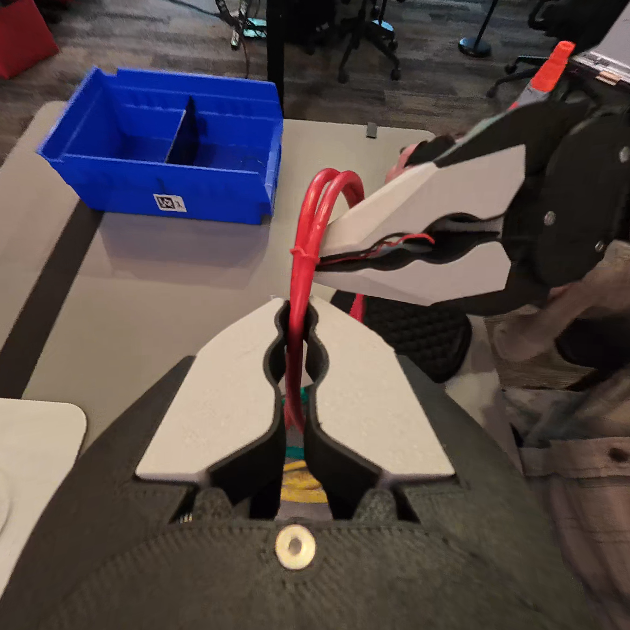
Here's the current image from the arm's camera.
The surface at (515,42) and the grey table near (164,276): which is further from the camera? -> The surface at (515,42).
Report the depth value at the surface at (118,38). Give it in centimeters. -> 215.1 centimeters.
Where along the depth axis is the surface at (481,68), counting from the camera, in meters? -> 2.456 meters.
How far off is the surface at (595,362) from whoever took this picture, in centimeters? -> 41.2 centimeters.
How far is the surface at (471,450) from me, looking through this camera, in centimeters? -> 6.8 centimeters.
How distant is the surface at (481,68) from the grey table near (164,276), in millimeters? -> 3005 millimeters.
